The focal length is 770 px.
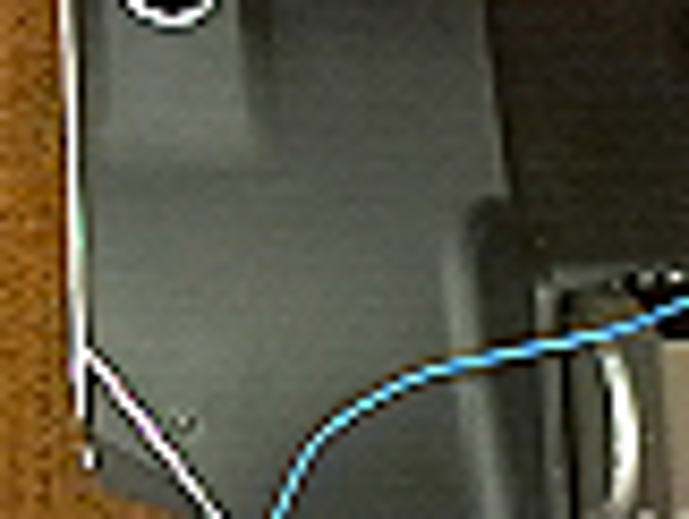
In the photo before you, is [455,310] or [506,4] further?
[506,4]

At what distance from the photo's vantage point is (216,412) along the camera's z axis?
15.73 inches

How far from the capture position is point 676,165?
0.474 metres

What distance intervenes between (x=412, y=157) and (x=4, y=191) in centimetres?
40.3

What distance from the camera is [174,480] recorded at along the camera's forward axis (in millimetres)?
393

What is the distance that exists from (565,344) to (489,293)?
0.250ft

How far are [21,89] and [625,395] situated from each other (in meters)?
0.567

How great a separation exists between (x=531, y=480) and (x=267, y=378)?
147 mm

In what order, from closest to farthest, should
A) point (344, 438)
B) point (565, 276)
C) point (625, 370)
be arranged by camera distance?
point (625, 370)
point (344, 438)
point (565, 276)

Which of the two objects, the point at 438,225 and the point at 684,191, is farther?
the point at 684,191

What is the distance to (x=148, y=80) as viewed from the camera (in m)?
0.422

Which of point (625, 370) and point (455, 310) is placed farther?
point (455, 310)

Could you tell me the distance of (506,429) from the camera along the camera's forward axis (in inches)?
15.58

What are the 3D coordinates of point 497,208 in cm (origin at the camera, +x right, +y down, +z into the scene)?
(8.4, -2.8, 42.0)

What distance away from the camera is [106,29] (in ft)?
1.391

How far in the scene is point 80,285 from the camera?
401mm

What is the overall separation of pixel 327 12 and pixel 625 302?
0.748 feet

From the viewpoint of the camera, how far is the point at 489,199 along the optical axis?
16.61 inches

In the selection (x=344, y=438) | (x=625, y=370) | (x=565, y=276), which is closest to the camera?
(x=625, y=370)

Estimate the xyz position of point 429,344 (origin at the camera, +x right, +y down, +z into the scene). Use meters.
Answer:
(0.046, 0.046, 0.409)

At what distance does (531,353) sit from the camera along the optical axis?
0.353m

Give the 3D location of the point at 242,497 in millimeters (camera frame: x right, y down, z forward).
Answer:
(-51, 121, 393)

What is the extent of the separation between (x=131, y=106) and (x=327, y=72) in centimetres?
10.3
